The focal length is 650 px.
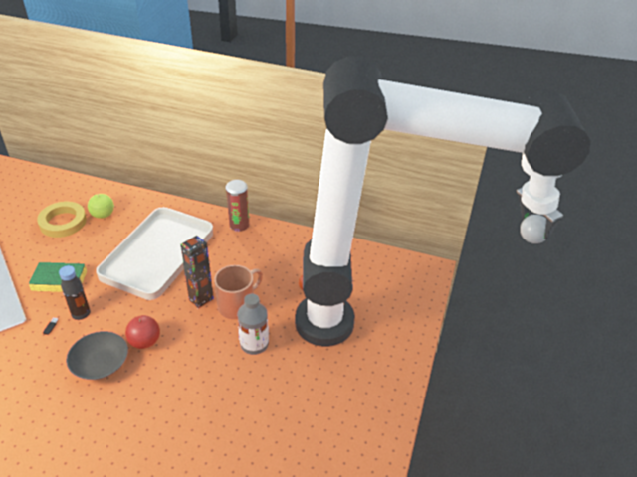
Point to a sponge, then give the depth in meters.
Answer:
(51, 277), 1.499 meters

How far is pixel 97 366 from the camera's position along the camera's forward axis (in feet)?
4.422

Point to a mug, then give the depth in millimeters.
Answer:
(234, 282), 1492 millimeters

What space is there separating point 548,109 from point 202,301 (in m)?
0.843

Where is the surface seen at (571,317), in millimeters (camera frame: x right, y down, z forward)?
(1006, 314, 2558)

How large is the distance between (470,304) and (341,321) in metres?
1.307

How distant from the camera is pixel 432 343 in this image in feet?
4.665

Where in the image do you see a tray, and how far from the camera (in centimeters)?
[152, 253], 160.1 centimeters

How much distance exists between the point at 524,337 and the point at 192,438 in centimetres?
161.3

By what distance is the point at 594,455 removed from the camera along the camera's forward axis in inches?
83.35

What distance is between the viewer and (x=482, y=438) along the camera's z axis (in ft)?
7.059

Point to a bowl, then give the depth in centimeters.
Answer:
(97, 355), 136.9 centimeters

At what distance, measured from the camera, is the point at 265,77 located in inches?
73.29

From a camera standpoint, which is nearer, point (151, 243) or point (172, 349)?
point (172, 349)

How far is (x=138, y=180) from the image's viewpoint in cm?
230.4

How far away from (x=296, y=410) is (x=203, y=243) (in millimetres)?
398

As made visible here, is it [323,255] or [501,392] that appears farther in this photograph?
[501,392]

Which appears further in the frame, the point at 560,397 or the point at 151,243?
the point at 560,397

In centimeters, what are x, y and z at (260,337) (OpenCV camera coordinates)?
(-12.2, 20.8, 135.3)

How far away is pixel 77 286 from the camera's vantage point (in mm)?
1384

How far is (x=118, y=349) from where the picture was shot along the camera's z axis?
137.2cm
